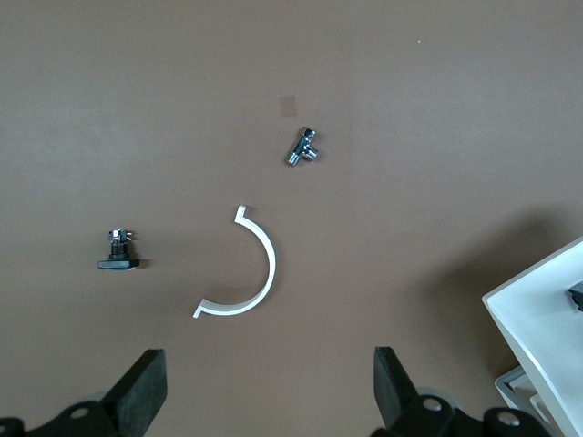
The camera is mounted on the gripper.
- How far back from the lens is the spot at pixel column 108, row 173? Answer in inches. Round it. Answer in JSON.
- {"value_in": 22}
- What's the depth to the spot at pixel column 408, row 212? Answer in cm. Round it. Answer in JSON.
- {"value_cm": 55}
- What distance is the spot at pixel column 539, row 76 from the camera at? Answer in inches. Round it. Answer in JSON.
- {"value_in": 20}
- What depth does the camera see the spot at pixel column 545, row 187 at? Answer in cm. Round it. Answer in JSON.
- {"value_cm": 54}
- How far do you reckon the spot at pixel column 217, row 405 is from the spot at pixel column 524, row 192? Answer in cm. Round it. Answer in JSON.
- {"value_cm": 61}
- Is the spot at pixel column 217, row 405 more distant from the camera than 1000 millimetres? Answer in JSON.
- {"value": false}
